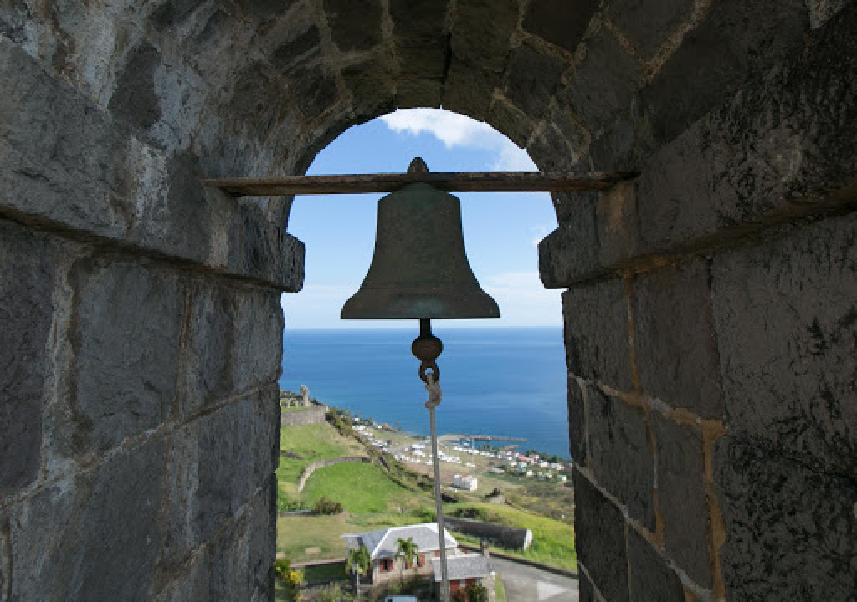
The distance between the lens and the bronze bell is 6.0 ft.
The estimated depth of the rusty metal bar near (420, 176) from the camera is 5.8 ft.
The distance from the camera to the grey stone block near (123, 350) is 5.2 ft.
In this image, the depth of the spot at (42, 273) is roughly 4.8 ft.
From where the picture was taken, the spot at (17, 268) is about 4.7 ft away.
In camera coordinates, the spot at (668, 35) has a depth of 5.2 ft.
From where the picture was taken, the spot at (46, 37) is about 4.8 ft away.
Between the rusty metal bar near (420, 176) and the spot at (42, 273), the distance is 3.1 ft.
